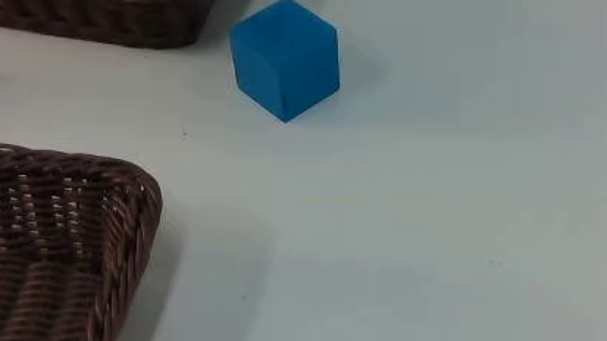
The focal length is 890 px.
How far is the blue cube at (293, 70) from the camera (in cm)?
55.0
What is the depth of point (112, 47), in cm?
62.5
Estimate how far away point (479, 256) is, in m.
0.498
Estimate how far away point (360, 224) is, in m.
0.515
